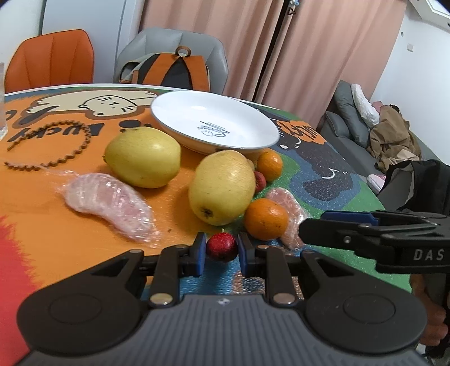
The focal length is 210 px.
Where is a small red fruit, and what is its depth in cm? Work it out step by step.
Pixel: (221, 247)
Endpoints: (222, 232), (222, 261)
Span in the image = 261 - 232 = 29 px
Actual span: about 1.9 cm
Depth = focal length * actual span / span in the image = 210 * 1.9 / 29 = 13.8 cm
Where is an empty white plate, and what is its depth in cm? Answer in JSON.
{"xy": [214, 124], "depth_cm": 35.9}
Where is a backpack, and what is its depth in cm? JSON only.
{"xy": [171, 70], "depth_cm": 67.2}
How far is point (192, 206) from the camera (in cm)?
18.2
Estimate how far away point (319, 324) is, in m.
0.044
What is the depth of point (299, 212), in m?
0.211
